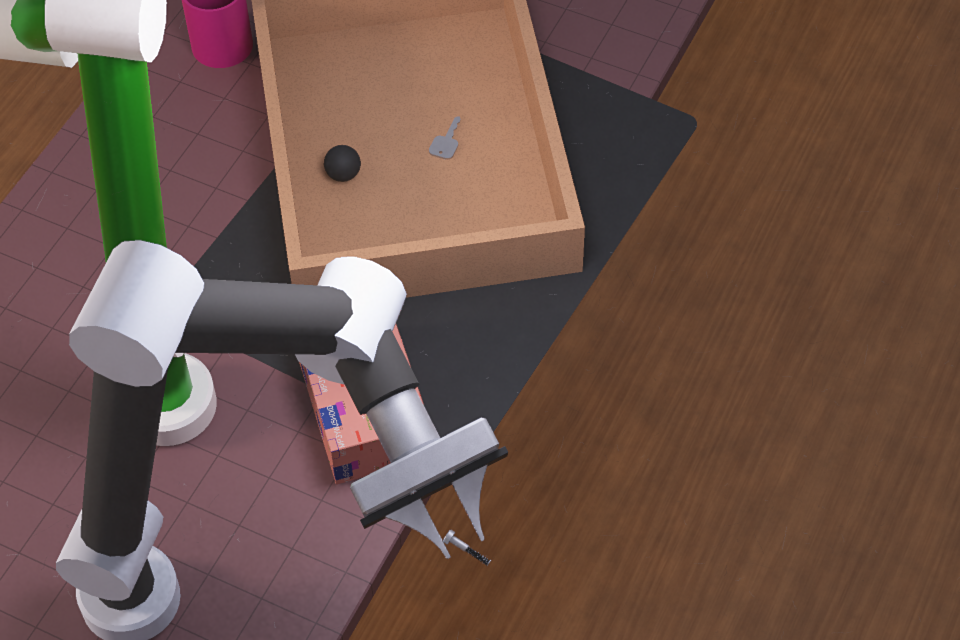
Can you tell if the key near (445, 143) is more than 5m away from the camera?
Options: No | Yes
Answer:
No
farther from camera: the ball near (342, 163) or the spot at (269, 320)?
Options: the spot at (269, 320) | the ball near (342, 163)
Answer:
the ball near (342, 163)
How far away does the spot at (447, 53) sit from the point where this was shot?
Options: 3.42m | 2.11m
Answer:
2.11m
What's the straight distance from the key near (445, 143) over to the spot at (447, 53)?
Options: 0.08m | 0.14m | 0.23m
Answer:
0.14m
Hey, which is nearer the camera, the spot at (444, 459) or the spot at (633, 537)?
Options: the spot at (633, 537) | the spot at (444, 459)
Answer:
the spot at (444, 459)
